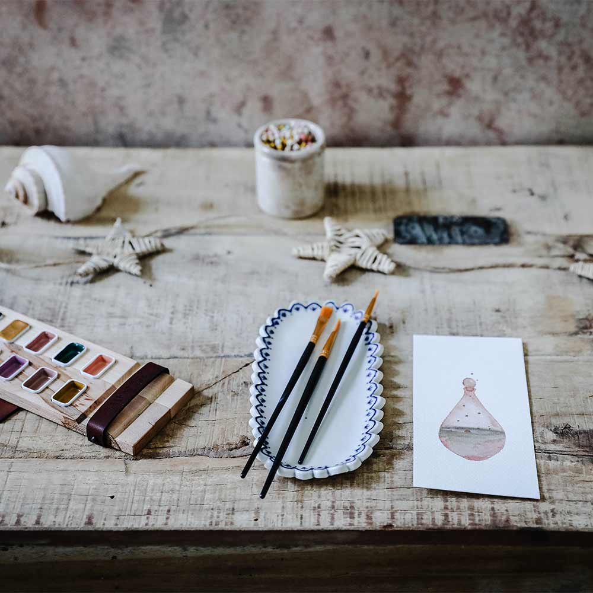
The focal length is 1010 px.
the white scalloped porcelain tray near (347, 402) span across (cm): 11.5
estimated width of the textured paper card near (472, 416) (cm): 10.1
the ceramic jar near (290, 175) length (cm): 10.3
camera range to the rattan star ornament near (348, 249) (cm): 101.9
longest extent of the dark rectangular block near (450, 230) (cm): 11.9
